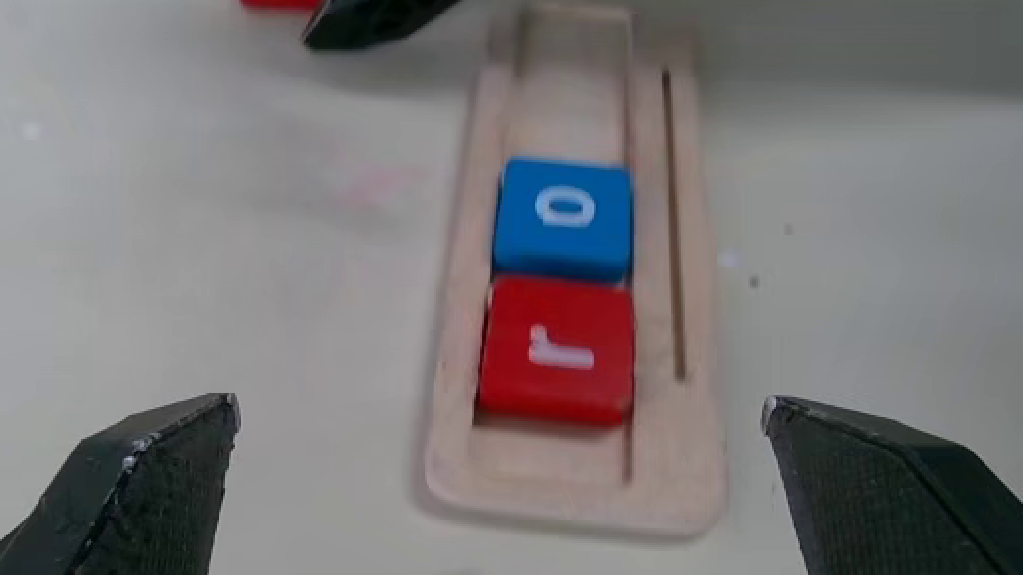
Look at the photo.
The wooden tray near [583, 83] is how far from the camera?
0.211 m
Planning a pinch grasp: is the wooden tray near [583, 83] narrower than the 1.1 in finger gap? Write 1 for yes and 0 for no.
0
